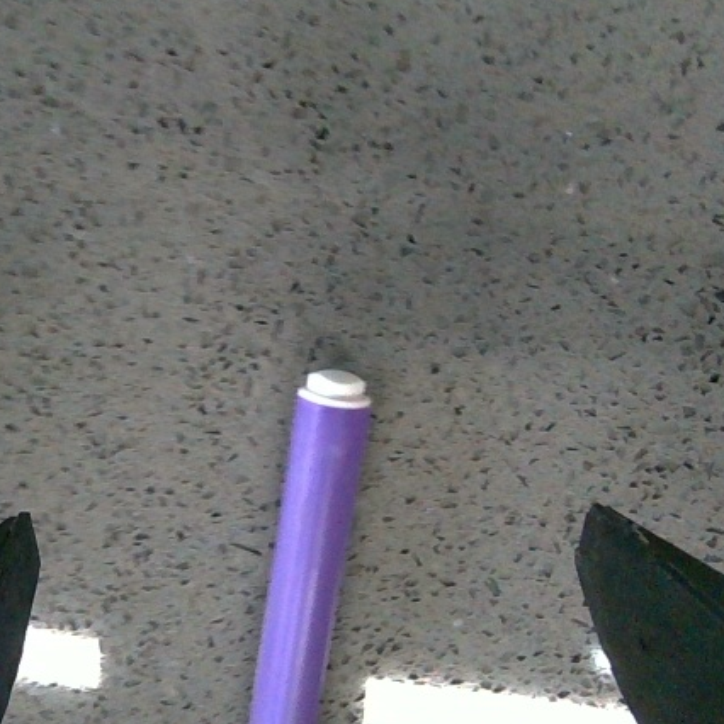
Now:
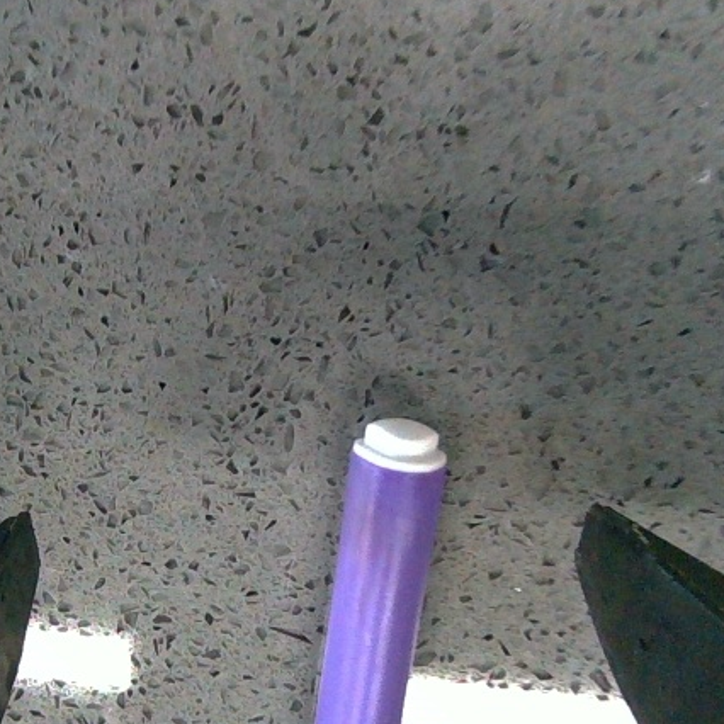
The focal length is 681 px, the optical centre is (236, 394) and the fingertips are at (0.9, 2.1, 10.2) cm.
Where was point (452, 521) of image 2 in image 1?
[377, 455]
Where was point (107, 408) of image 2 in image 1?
[102, 360]
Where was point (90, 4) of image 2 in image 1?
[99, 35]
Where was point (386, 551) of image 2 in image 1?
[323, 473]
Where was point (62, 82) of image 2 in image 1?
[74, 96]
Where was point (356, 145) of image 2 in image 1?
[306, 154]
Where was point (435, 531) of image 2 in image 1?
[364, 463]
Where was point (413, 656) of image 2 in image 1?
[344, 563]
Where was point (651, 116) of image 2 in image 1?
[530, 141]
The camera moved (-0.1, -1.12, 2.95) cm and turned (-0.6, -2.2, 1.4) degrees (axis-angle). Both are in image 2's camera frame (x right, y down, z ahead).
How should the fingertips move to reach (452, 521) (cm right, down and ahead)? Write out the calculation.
Same point in image 1: (377, 455)
Lens distortion: small
Corrected for the turn = (377, 455) rotated by (0.6, 2.2, -1.4) degrees = (406, 445)
Parallax in y = 445 - 521 = -76 px
Pixels from centre = 445 - 394 = 51 px
Depth = (focal length * move down - pixels from centre * move ahead) / parallax = (681 * (-1.12) - 51 * 2.95) / (-76) = (-762.72 - 150.45) / (-76) = -913.17 / (-76) = 12.0 cm
Right of the camera = (x - centre x) * depth / focal length = (452 - 236) * 12.0 / 681 = 3.8 cm
Down from the camera = (y - centre y) * depth / focal length = (521 - 394) * 12.0 / 681 = 2.2 cm
Offset = (right, down, depth) - fingertips = (3.8, 2.2, 12.0) - (0.9, 2.1, 10.2) = (2.9, 0.1, 1.8) cm
Between the fingers? no
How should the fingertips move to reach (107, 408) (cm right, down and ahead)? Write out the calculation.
Same point in image 1: (102, 360)
Lens distortion: small
Corrected for the turn = (102, 360) rotated by (0.6, 2.2, -1.4) degrees = (128, 356)
Parallax in y = 356 - 408 = -52 px
Pixels from centre = 356 - 394 = -38 px
Depth = (focal length * move down - pixels from centre * move ahead) / parallax = (681 * (-1.12) - (-38) * 2.95) / (-52) = (-762.72 - (-112.1)) / (-52) = -650.62 / (-52) = 12.5 cm
Right of the camera = (x - centre x) * depth / focal length = (107 - 236) * 12.5 / 681 = -2.4 cm
Down from the camera = (y - centre y) * depth / focal length = (408 - 394) * 12.5 / 681 = 0.3 cm
Offset = (right, down, depth) - fingertips = (-2.4, 0.3, 12.5) - (0.9, 2.1, 10.2) = (-3.3, -1.8, 2.3) cm
Between the fingers? no
